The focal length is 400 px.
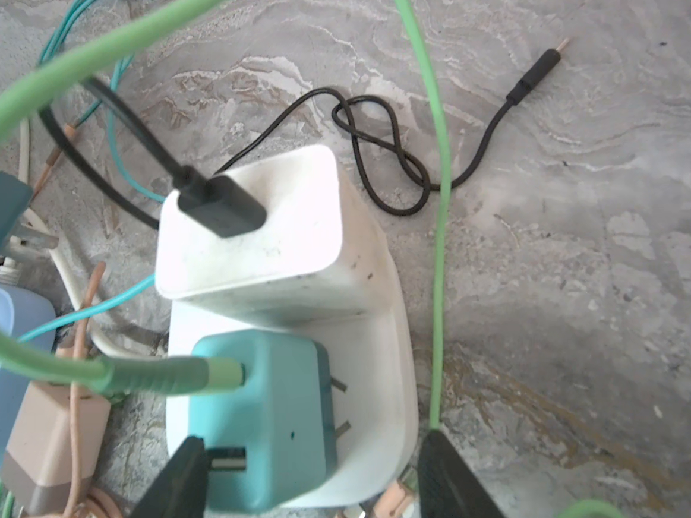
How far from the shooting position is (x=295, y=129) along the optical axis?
0.690ft

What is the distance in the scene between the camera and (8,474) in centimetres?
17.4

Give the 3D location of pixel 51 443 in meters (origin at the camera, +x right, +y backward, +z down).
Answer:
(-0.134, -0.174, 0.078)

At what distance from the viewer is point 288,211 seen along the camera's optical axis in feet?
0.316

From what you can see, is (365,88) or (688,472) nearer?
(688,472)

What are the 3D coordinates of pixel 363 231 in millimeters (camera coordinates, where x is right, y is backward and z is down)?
(4, -109, -7)

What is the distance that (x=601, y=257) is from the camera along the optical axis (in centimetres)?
15.4

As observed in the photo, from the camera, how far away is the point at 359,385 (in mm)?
139

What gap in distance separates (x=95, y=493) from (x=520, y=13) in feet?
0.969

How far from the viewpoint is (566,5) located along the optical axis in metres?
0.179

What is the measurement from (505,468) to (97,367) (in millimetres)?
135

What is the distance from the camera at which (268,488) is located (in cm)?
9.6

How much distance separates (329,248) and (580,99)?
0.138 metres

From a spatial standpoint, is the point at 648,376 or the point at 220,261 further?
the point at 648,376

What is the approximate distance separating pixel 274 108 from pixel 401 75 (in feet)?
0.235

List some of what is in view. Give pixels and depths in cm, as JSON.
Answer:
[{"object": "white charger", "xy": [300, 214], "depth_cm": 9.5}, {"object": "black lead", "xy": [417, 171], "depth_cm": 18.2}, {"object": "green-corded plug", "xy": [262, 423], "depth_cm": 9.9}]

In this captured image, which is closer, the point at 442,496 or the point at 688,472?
the point at 442,496

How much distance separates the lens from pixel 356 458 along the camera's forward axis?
5.29 inches
